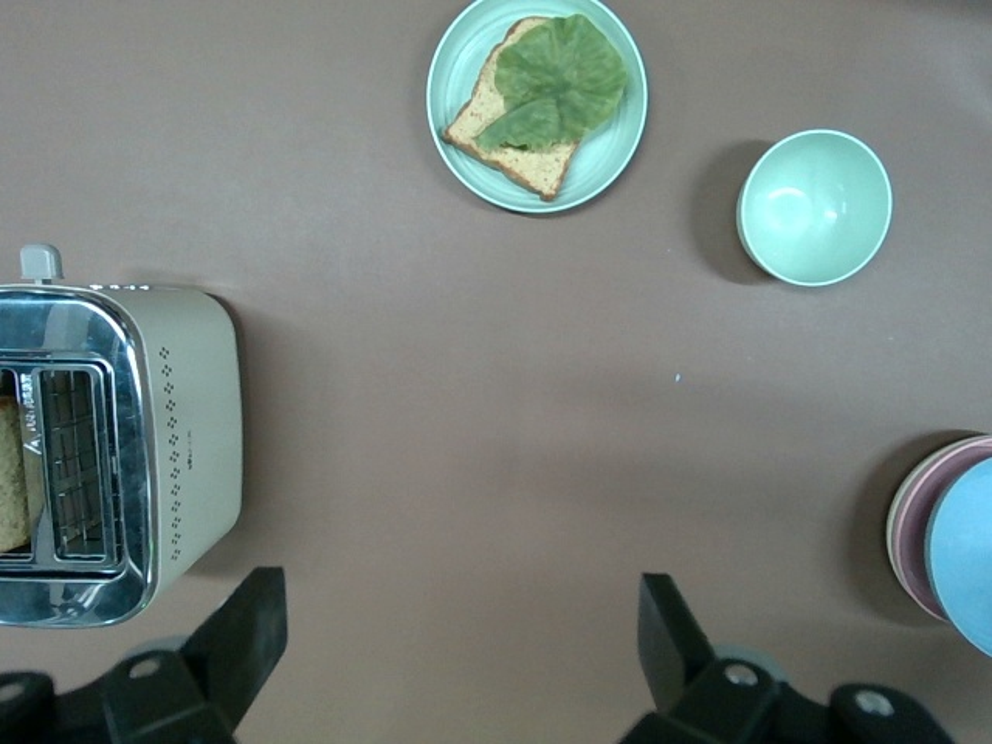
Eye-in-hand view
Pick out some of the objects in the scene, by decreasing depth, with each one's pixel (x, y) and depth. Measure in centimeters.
1. purple bowl: [915, 501]; 58.0 cm
2. mint green bowl: [816, 208]; 56.9 cm
3. mint green plate: [459, 55]; 55.0 cm
4. bread slice: [544, 172]; 55.0 cm
5. green lettuce leaf: [563, 78]; 53.7 cm
6. bread slice: [14, 516]; 43.2 cm
7. silver toaster: [121, 467]; 42.6 cm

